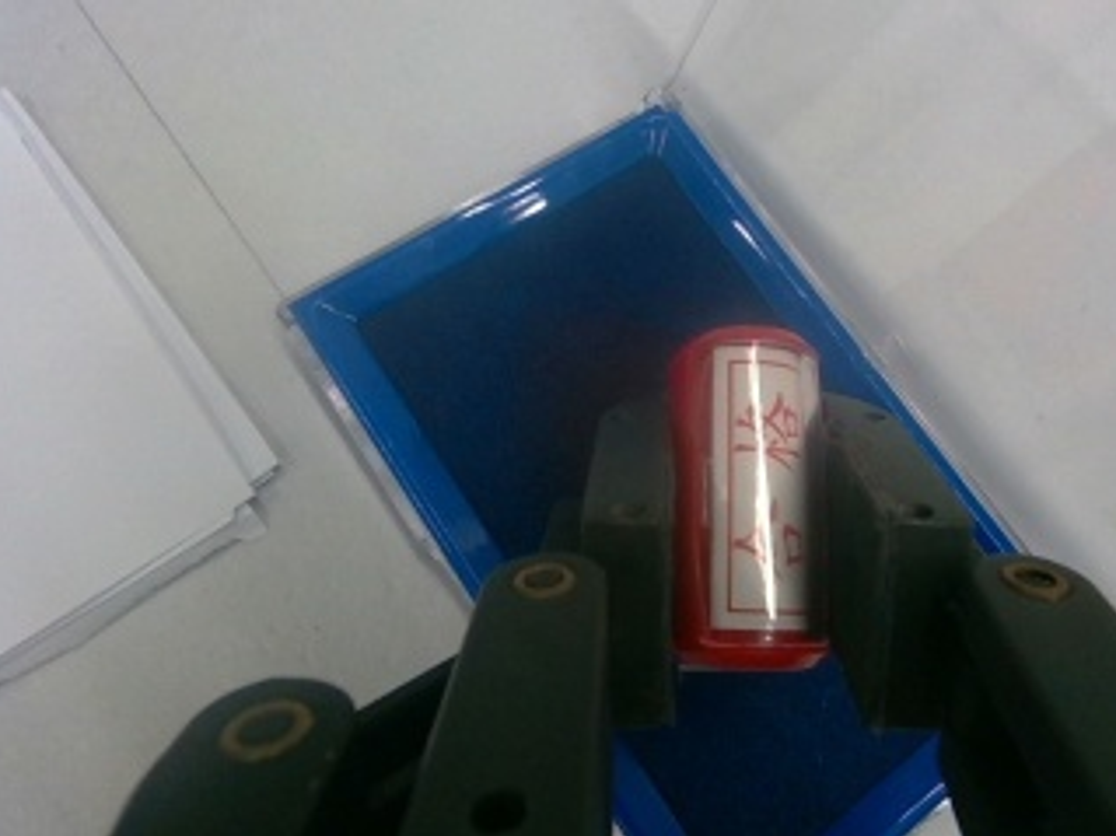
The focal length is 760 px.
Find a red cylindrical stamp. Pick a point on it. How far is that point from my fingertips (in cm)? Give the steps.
Where the fingertips would meet: at (734, 463), depth ~ 11.2 cm
Red cylindrical stamp: at (743, 372), depth ~ 9.5 cm
Ahead = object depth - fingertip depth = 9.5 - 11.2 = -1.7 cm
Right of the fingertips ~ 0.0 cm
Down from the fingertips ~ -1.2 cm
Straight-line distance = sqrt(ahead**2 + right**2 + down**2) = sqrt((-1.7)**2 + 0.0**2 + (-1.2)**2) = 2.1 cm
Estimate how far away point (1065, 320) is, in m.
0.167
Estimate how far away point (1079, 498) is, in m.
0.157
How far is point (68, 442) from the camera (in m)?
0.135
